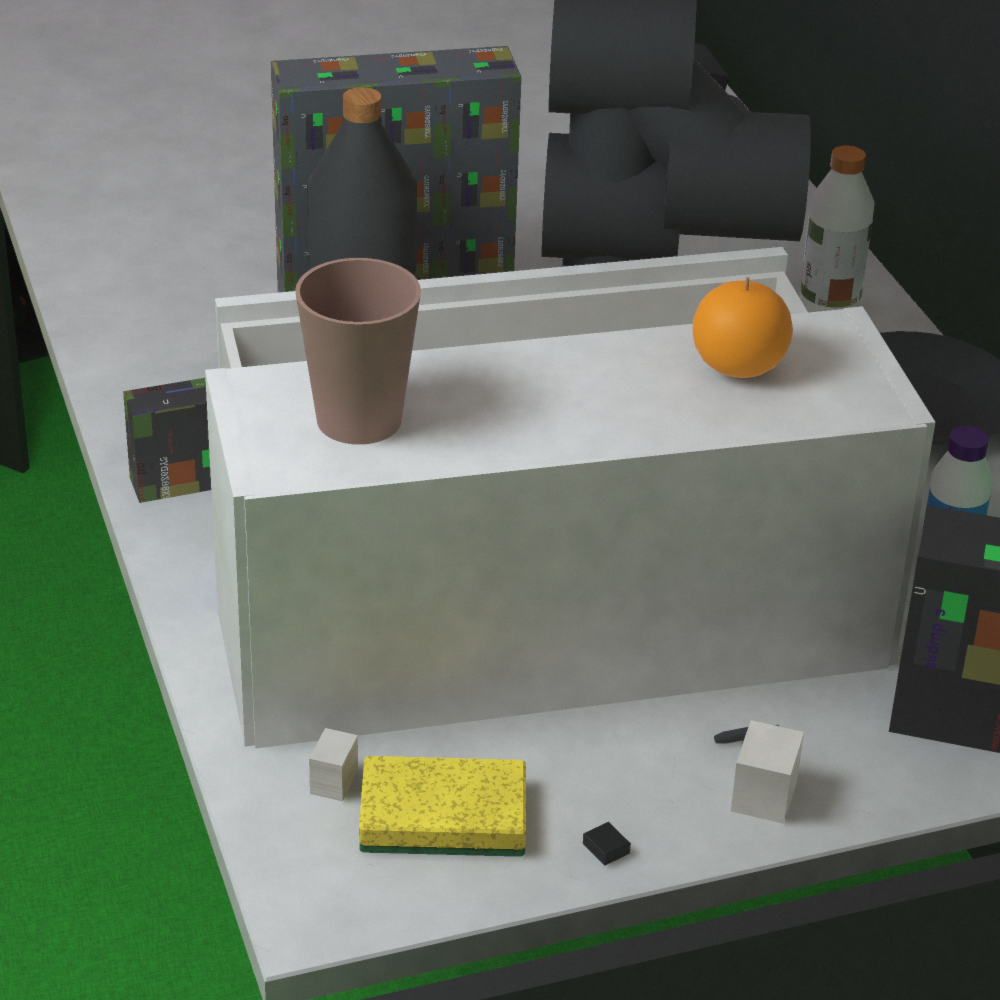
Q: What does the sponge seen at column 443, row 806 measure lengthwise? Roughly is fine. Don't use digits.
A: Eleven centimetres.
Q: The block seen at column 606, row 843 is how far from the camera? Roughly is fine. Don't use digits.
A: One hundred sixty-nine centimetres.
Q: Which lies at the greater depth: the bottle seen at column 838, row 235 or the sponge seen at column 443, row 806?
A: The bottle.
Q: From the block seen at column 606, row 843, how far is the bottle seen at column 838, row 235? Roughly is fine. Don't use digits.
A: Seventy-four centimetres.
